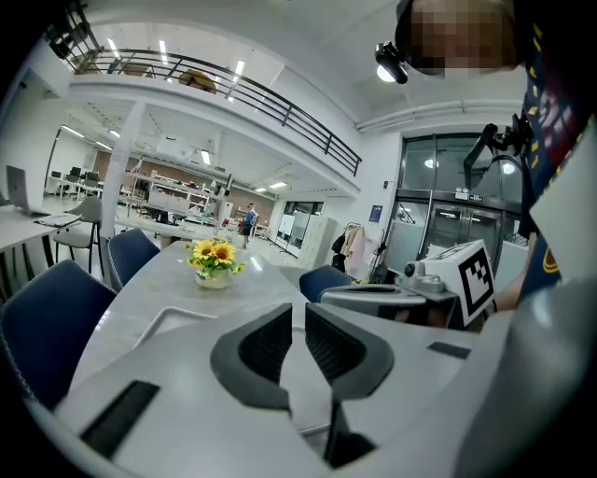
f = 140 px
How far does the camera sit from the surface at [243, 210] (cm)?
585.6

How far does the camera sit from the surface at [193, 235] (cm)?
226.6

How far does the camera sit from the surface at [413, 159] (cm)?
304.2

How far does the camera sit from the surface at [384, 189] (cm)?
331.1

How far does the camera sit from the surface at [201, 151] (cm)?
294.5

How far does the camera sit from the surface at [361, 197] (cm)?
384.5

